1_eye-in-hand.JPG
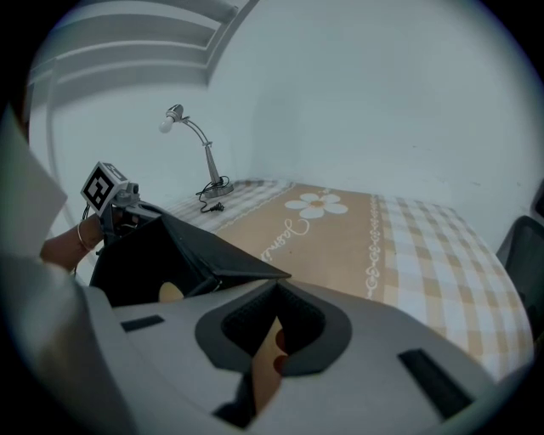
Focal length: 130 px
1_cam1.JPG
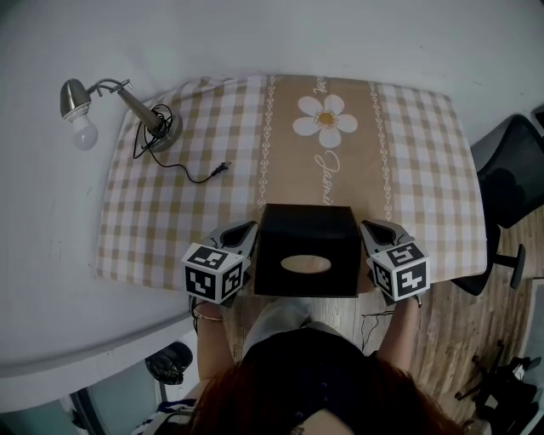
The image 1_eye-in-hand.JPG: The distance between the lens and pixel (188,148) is 62 centimetres.
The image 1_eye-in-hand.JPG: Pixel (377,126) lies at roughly 29 centimetres from the camera.
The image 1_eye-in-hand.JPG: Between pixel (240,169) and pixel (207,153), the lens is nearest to pixel (207,153).
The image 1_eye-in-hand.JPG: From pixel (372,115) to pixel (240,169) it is 68 centimetres.
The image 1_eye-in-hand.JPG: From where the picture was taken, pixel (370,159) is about 35 centimetres away.
